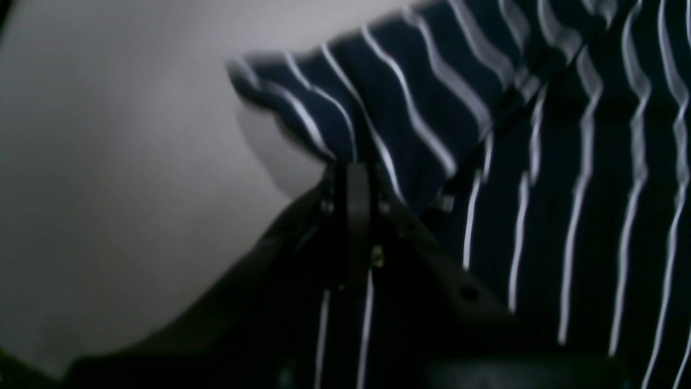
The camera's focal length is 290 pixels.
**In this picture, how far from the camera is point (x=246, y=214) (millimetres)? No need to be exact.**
194 mm.

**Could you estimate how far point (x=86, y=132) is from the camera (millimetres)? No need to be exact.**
207 mm.

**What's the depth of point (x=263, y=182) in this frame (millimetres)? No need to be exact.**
194 mm.

